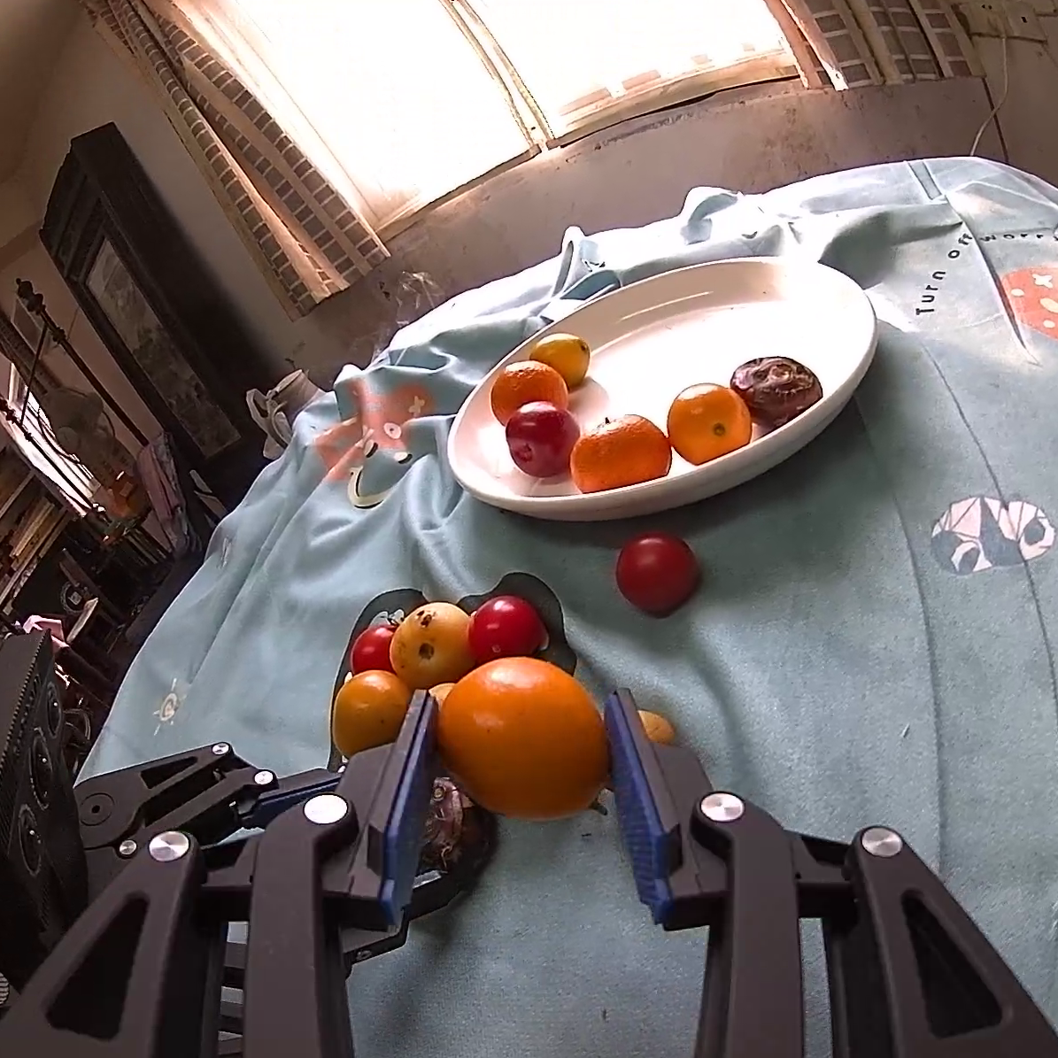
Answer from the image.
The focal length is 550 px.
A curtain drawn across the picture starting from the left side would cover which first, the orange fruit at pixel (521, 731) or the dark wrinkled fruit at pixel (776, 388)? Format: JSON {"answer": "the orange fruit"}
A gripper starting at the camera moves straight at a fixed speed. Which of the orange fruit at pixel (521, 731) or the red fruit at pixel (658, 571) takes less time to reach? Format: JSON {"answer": "the orange fruit"}
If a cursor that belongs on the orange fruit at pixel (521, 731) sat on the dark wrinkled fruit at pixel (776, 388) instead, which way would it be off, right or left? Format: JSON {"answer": "right"}
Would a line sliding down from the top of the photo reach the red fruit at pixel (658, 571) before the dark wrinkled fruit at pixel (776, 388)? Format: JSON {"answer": "no"}
